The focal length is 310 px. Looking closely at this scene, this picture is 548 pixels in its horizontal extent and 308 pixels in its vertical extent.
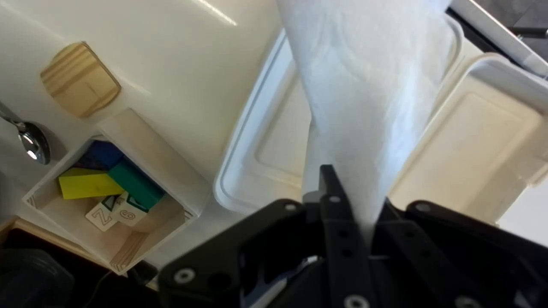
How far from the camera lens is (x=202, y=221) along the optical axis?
402 millimetres

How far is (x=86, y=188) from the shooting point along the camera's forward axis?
14.07 inches

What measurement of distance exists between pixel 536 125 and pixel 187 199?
1.227ft

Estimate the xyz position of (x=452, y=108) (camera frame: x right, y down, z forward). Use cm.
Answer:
(18.5, -4.9, 33.0)

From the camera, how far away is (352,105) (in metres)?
0.148

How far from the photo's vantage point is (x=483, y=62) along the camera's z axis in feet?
1.003

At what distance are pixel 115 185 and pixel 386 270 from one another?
352 millimetres

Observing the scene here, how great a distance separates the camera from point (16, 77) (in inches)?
13.28

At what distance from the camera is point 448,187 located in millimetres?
367

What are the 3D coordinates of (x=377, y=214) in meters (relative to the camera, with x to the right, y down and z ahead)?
(0.038, 0.022, 0.117)

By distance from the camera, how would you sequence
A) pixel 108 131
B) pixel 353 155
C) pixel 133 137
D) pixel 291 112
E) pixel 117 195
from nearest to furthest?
pixel 353 155
pixel 108 131
pixel 133 137
pixel 291 112
pixel 117 195

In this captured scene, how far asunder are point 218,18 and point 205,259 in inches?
10.63

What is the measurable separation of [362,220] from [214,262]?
0.057 metres

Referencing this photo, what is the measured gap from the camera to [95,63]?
0.320 meters

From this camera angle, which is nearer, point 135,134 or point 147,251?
point 135,134

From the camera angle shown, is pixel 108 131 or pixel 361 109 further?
pixel 108 131

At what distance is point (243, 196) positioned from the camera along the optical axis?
0.329 m
